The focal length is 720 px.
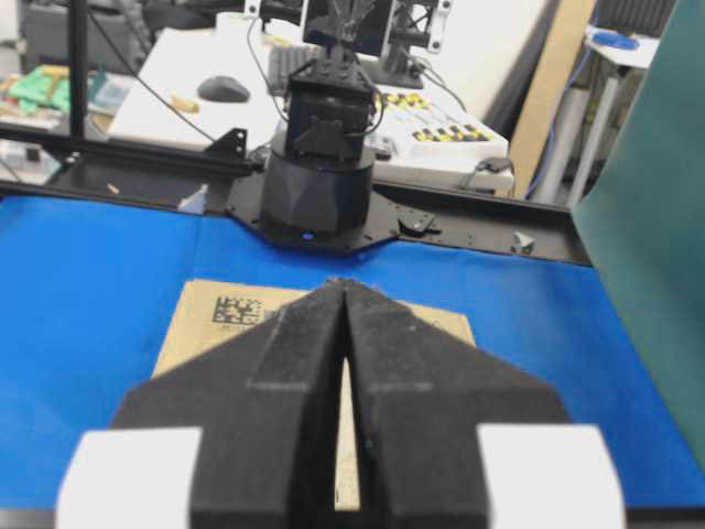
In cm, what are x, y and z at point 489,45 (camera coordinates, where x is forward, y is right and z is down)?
(283.9, 56.2, -90.5)

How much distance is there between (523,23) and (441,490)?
299.0cm

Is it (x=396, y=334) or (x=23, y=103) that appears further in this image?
(x=23, y=103)

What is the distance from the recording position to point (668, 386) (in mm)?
655

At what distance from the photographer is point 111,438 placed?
7.1cm

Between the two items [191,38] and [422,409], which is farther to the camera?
[191,38]

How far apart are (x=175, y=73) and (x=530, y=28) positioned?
1.89 meters

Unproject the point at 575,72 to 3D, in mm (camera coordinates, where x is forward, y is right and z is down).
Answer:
(2686, 854, -757)

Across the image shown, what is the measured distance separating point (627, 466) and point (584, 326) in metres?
0.20

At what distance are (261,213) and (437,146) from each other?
498 mm

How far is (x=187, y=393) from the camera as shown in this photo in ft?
0.26

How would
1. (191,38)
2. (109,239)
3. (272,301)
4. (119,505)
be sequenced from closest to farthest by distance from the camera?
(119,505)
(272,301)
(109,239)
(191,38)

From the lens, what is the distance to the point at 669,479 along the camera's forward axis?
566mm

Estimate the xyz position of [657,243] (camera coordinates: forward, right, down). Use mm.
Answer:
(746, 322, -32)

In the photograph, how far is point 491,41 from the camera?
2833 millimetres

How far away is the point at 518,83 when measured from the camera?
9.408ft

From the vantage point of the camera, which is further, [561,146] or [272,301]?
[561,146]

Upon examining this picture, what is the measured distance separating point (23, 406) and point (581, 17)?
2.56m

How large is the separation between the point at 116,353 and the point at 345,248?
277 millimetres

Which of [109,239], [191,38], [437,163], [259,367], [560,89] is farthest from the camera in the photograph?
[560,89]

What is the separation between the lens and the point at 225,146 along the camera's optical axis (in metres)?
0.96

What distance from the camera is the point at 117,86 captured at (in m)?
2.65

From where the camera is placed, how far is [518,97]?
289.1cm
